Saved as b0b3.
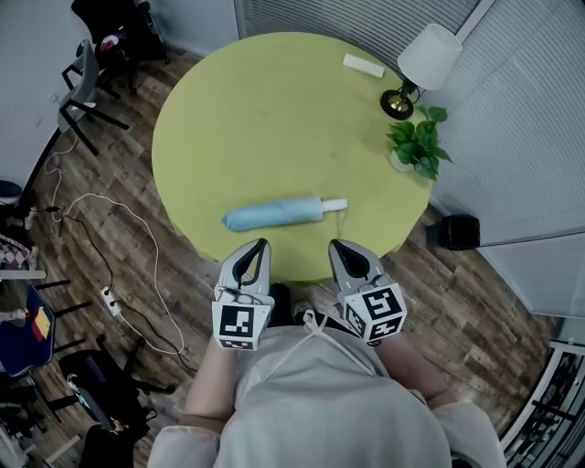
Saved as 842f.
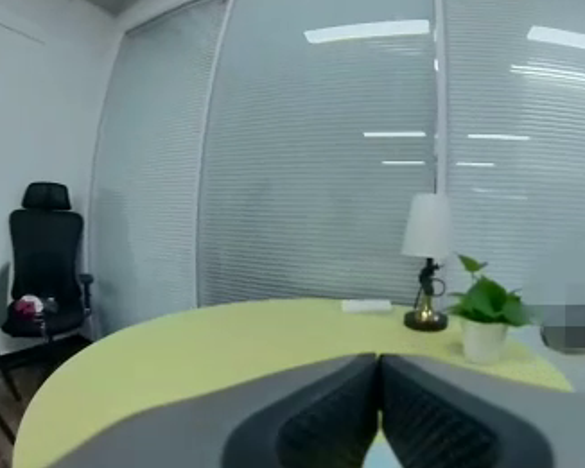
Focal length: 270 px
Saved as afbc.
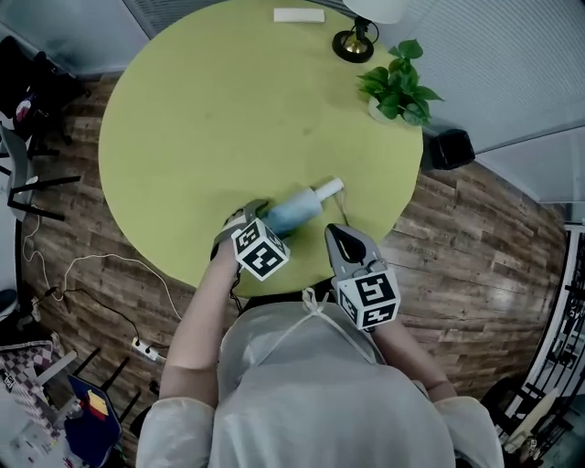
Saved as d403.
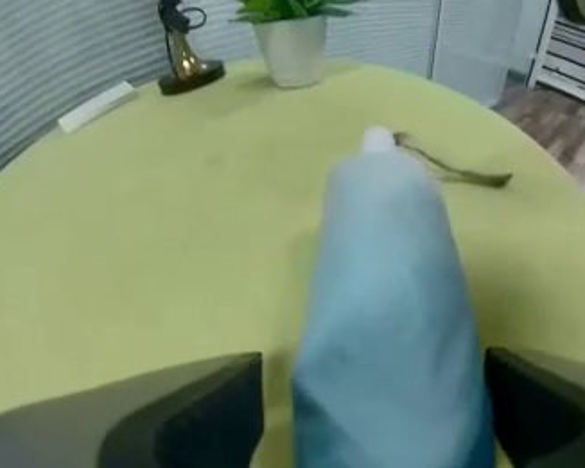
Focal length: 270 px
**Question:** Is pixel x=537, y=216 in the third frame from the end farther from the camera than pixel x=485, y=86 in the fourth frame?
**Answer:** no

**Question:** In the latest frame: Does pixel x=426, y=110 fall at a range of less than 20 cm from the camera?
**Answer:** no

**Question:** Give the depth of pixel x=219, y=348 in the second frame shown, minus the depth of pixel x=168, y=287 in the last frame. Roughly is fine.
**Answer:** 42 cm

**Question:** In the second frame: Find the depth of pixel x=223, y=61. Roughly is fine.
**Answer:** 128 cm

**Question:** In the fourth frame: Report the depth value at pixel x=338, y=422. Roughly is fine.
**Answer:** 7 cm

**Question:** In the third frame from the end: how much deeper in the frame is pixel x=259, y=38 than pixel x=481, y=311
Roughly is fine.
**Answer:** 79 cm

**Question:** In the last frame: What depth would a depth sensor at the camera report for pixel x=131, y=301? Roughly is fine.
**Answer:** 18 cm

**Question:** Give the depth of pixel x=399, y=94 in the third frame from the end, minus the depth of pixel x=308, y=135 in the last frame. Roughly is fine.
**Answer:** 64 cm

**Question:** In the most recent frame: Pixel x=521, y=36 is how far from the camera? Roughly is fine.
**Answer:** 142 cm

